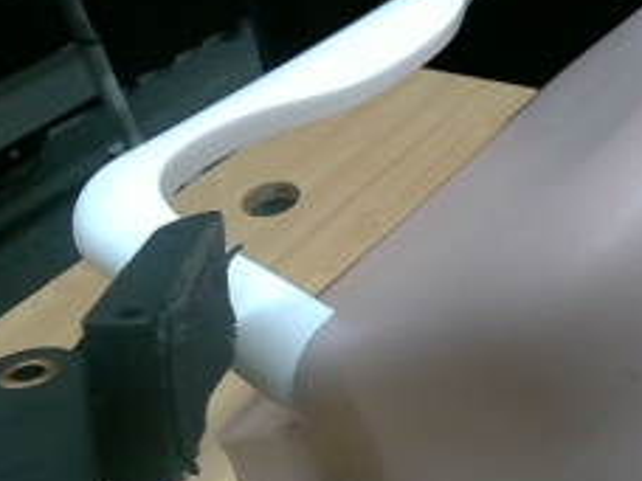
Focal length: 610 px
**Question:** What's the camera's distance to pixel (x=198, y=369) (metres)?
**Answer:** Approx. 0.088 metres

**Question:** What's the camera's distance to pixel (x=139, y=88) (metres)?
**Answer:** Approx. 2.444 metres

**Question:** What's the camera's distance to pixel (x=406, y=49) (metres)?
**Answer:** Approx. 0.180 metres

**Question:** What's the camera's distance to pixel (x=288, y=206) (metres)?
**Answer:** Approx. 0.508 metres

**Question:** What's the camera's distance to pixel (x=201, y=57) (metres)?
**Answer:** Approx. 2.594 metres

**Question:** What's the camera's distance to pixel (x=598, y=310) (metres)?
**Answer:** Approx. 0.062 metres

